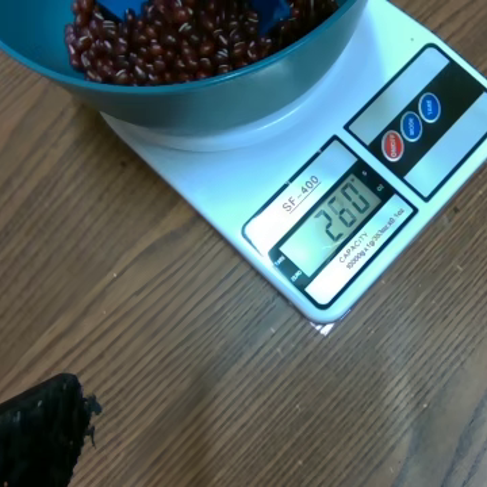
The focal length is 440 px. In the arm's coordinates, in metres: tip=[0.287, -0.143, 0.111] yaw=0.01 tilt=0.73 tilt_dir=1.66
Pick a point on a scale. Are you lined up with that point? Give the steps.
Scale: at (221, 177)
Spot straight below the gripper: (315, 381)
Offset right in the image ~ -0.045 m
Offset up in the image ~ 0.096 m
Image right, in the arm's axes = (cos(yaw), sin(yaw)) = (cos(0.01), sin(0.01)) = (1.000, 0.010)
Image up, in the arm's axes = (-sin(yaw), cos(yaw)) = (-0.010, 1.000)
Move = offset right * image right + offset up * image up = -0.045 * (1.000, 0.010) + 0.096 * (-0.010, 1.000) = (-0.046, 0.096) m
Target = tip + move = (0.287, -0.143) + (-0.046, 0.096) = (0.241, -0.047) m
Length of the move = sqrt((-0.046)**2 + 0.096**2) = 0.106 m
Lined up (within 0.02 m)? 0.106 >= 0.02, so no
